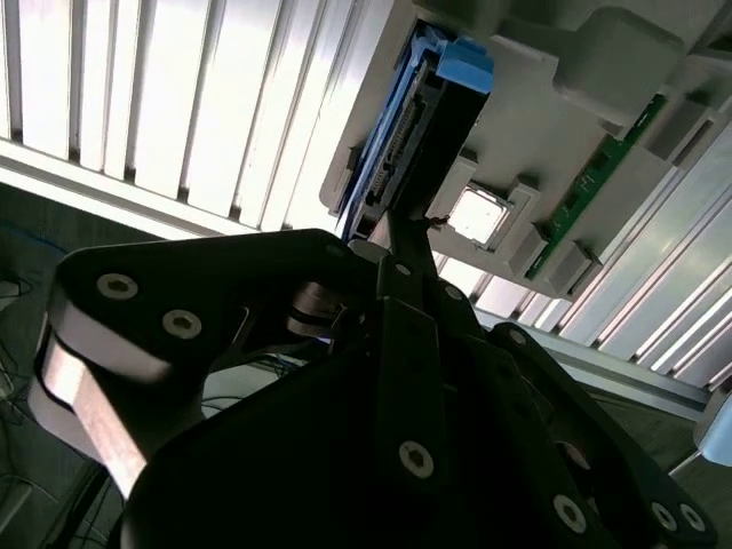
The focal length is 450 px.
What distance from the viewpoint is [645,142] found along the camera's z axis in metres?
0.283

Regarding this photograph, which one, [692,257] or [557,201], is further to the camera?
[692,257]

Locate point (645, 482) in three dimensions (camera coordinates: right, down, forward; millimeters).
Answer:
(55, 41, 87)

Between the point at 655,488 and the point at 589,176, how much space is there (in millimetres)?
241

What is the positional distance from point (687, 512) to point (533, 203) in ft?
0.784

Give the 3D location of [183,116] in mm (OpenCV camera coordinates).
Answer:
(-121, -104, 301)

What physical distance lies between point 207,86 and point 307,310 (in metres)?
0.238

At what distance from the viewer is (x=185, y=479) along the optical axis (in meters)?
0.056

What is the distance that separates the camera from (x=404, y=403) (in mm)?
73

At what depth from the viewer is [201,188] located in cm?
32.9

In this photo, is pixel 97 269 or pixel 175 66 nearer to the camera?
pixel 97 269

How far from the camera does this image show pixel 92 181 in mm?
329

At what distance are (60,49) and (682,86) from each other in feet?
1.252

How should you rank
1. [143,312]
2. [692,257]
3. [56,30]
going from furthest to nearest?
[692,257] → [56,30] → [143,312]

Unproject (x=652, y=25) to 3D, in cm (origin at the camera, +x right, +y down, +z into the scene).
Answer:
(8.8, -7.5, 13.6)

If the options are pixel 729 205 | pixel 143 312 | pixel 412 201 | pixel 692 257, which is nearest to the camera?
pixel 143 312

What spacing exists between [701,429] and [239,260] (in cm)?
45.9

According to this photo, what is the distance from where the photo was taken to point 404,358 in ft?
0.271

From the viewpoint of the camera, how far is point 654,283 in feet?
1.145

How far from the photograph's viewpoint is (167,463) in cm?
5.7

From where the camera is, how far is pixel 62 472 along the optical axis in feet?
6.580

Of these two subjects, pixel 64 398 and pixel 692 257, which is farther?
pixel 692 257

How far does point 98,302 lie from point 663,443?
194.7cm
